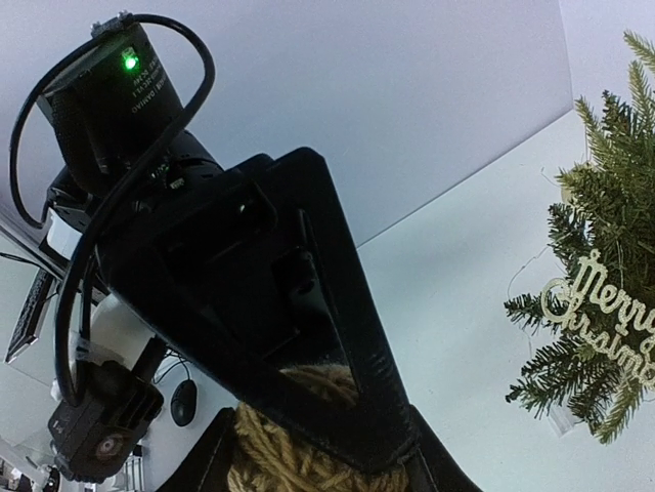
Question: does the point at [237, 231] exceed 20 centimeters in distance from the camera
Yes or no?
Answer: No

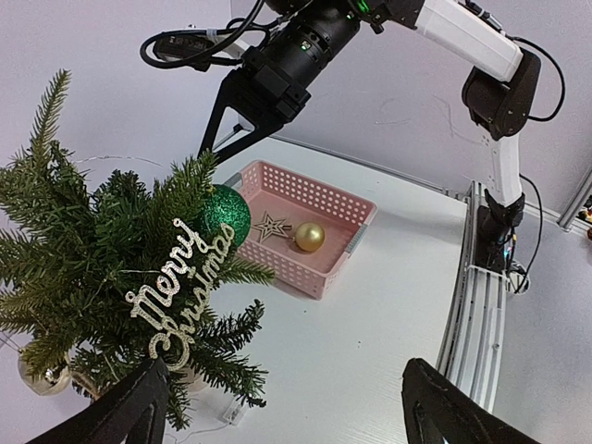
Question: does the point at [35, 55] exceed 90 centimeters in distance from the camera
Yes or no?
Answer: No

